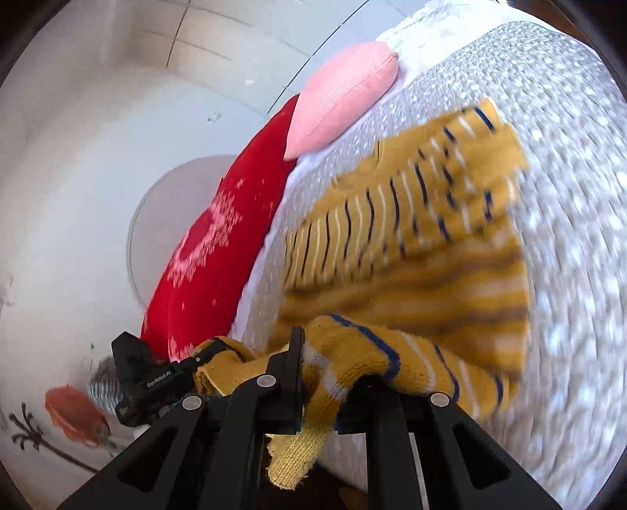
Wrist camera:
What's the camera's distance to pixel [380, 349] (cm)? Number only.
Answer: 8.1
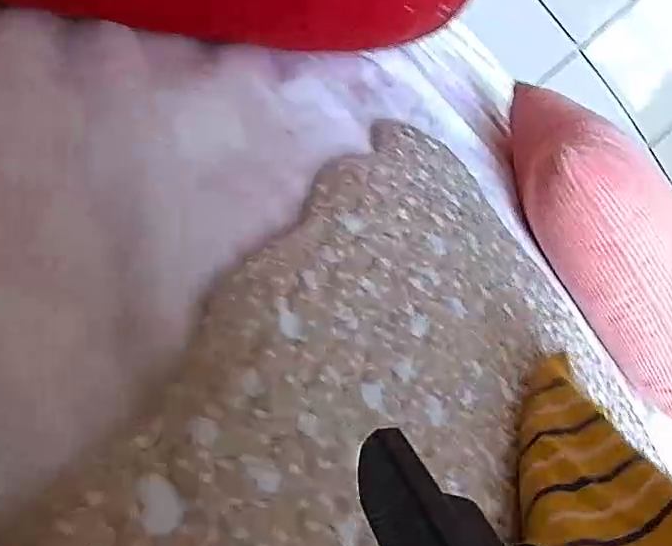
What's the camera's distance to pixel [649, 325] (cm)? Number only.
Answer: 60.2
